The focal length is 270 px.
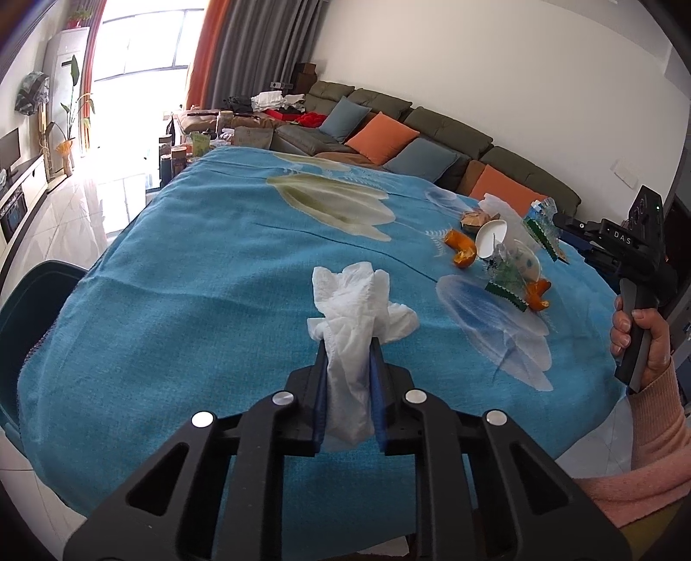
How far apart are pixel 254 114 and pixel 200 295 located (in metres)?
2.673

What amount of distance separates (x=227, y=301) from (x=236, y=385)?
4.9cm

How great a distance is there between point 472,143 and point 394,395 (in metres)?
1.867

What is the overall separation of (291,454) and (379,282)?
9.5 centimetres

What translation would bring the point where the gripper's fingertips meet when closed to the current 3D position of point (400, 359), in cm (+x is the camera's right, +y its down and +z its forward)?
(3.1, 1.3, 1.9)

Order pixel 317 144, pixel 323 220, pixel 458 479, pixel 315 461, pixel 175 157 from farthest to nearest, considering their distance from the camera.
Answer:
pixel 317 144
pixel 175 157
pixel 323 220
pixel 315 461
pixel 458 479

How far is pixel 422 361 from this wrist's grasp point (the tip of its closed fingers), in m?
0.053

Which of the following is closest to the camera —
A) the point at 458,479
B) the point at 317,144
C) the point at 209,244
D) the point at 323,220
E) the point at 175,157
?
the point at 458,479

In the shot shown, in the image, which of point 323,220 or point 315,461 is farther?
point 323,220

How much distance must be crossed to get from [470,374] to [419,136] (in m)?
1.849

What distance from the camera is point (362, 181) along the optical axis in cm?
34.5

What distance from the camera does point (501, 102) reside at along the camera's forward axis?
4.386 ft

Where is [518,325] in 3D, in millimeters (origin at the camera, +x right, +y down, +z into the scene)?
(165, 44, 216)

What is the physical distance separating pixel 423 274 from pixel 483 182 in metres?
1.421

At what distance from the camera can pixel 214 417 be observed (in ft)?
0.209

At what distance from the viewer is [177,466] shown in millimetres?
47

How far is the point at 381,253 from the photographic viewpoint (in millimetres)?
224

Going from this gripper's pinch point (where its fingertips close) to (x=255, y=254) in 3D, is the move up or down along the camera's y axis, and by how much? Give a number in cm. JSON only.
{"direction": "up", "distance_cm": 5.1}

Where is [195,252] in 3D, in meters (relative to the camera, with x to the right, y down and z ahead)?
(-0.101, -0.018, 0.156)

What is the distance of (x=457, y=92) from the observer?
155.6cm

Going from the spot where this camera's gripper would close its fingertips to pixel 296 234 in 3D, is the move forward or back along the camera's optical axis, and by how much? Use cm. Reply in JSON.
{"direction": "forward", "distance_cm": 7.5}

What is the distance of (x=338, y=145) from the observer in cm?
180.3

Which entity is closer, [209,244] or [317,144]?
[209,244]

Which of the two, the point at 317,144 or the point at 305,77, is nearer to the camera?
the point at 317,144

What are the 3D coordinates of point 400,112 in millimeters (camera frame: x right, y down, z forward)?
(422, -1339, 1815)

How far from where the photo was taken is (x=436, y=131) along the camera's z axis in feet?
5.304

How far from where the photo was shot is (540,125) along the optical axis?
119.5 centimetres
